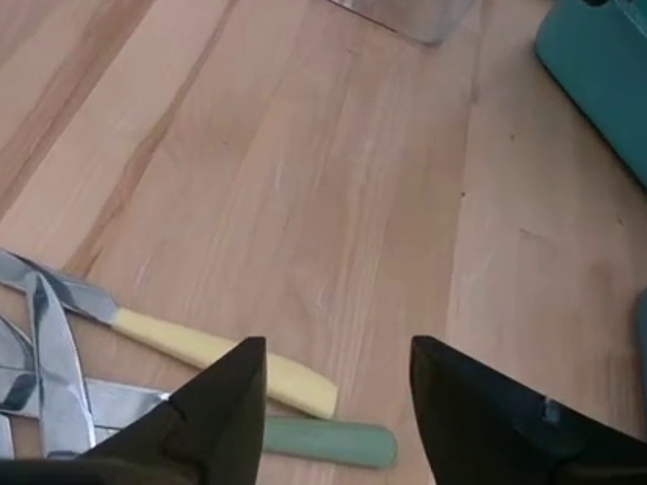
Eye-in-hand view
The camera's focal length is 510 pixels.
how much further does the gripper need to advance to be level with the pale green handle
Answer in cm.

roughly 9 cm

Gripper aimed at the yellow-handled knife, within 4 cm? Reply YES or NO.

NO

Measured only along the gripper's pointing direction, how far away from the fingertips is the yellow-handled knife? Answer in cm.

roughly 11 cm

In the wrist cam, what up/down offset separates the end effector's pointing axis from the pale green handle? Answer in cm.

down 10 cm

